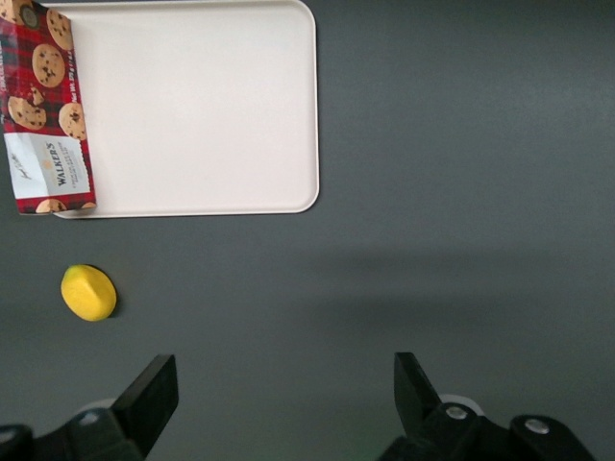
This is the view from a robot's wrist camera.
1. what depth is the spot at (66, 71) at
Around 46.8 cm.
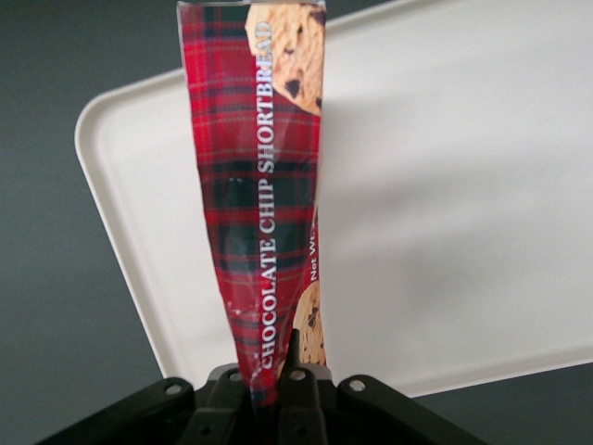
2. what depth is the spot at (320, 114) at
Around 8.0 cm.
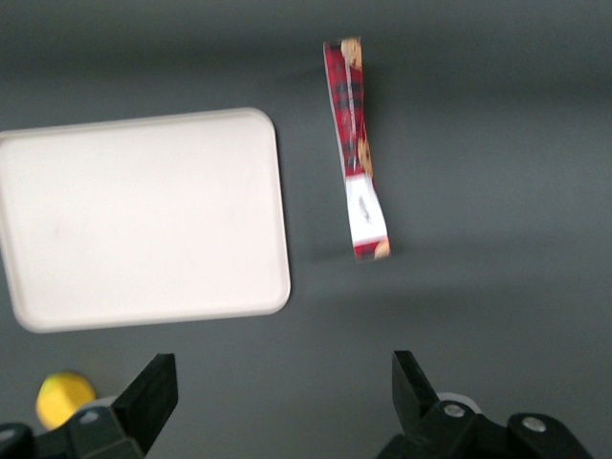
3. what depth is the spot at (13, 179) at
Around 48.1 cm.
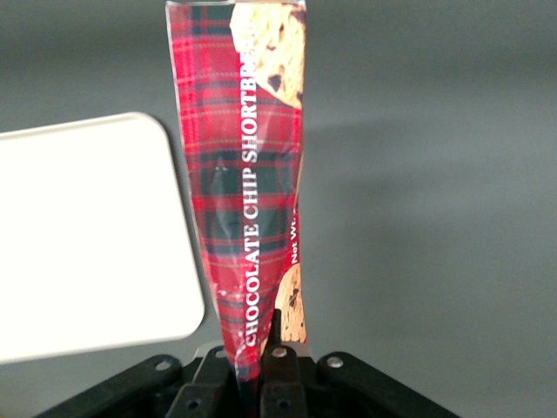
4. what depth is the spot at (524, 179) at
Around 37.4 cm.
